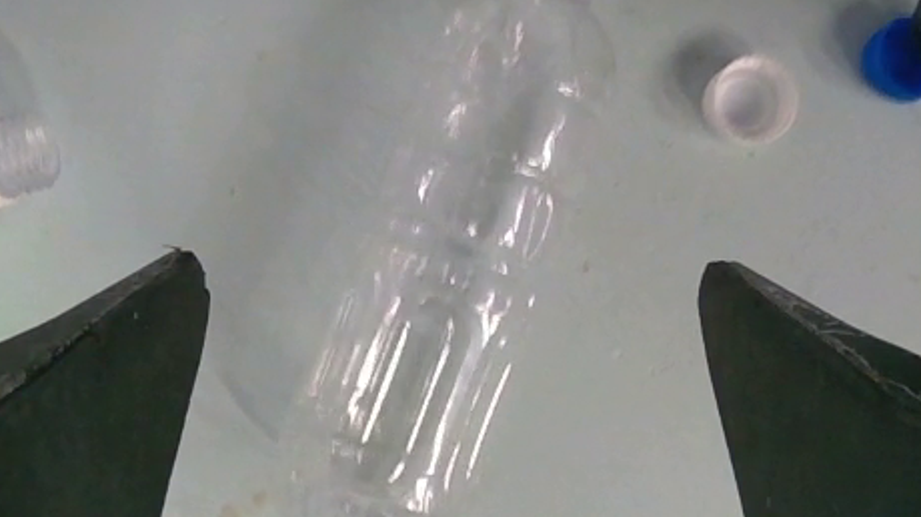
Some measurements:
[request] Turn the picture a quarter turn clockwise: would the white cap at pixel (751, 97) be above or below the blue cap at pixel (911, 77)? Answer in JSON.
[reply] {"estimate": "above"}
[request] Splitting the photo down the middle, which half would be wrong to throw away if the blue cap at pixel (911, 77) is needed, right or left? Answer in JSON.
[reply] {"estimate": "right"}
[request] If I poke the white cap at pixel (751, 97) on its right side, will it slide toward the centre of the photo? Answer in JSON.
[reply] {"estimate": "yes"}
